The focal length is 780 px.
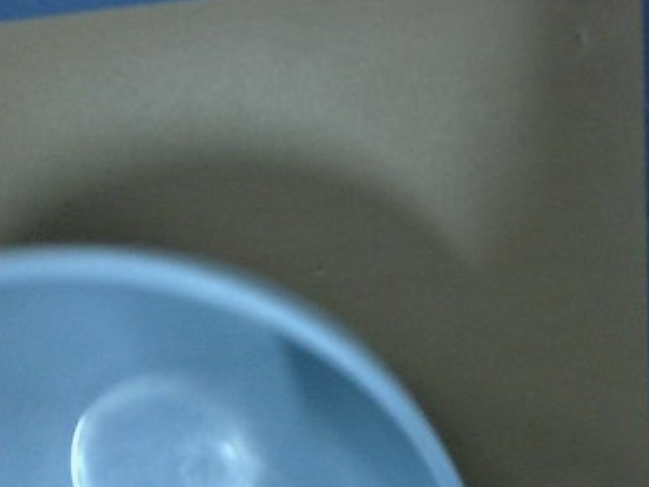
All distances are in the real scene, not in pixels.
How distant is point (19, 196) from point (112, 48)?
38mm

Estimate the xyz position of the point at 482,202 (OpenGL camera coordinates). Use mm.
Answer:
(33, 9, -163)

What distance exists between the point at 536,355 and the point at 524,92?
0.058 m

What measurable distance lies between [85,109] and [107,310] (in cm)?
4.1

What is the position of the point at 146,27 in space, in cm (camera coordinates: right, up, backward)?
(-3.5, 4.2, -16.2)

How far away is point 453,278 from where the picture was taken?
0.551 ft

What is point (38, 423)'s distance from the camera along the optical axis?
0.178m

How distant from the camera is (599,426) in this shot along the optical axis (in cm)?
17.3

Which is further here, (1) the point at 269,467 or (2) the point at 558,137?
(1) the point at 269,467

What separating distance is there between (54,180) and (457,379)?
9.6 cm

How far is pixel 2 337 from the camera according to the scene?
168mm

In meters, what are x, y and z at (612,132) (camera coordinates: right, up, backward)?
(0.059, 0.023, -0.156)

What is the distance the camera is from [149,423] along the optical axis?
179mm

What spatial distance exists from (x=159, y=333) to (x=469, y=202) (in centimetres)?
7.1

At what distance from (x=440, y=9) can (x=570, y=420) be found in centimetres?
9.5

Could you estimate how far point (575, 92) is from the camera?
0.510 ft

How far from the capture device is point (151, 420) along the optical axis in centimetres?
17.9

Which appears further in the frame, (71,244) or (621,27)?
(71,244)

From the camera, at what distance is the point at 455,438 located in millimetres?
178

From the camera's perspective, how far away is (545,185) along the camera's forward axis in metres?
0.161
